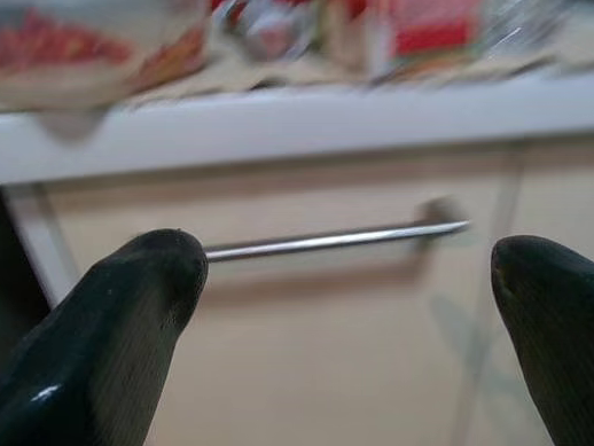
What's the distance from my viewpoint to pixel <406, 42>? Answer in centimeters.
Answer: It's roughly 29.2 cm from the lens.
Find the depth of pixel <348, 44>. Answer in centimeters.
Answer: Around 28.4 cm.
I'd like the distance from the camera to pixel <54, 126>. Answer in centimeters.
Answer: It's about 25.8 cm away.
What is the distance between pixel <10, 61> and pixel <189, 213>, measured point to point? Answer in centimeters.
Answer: I get 13.0 cm.
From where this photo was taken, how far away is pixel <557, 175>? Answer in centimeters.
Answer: Estimated at 33.8 cm.
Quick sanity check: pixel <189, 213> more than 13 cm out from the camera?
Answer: yes
